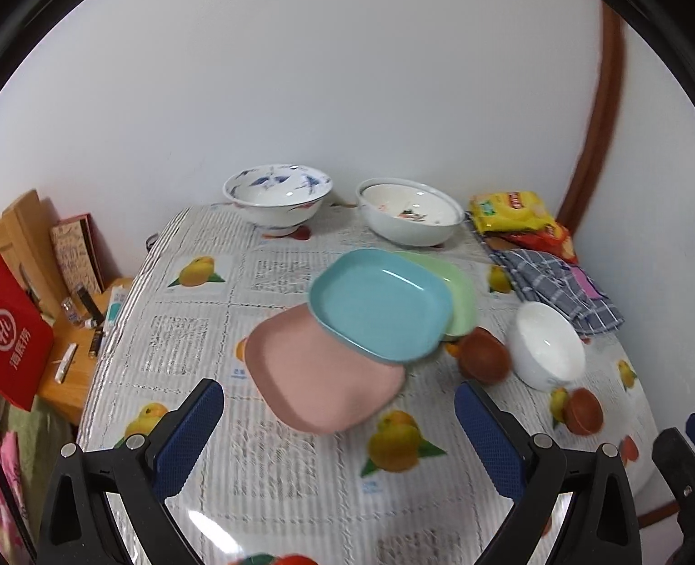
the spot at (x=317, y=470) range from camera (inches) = 7.9
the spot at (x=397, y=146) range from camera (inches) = 20.0
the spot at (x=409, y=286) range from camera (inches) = 12.8
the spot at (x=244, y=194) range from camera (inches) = 18.2
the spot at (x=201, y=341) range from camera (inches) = 11.1
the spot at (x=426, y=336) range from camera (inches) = 10.4
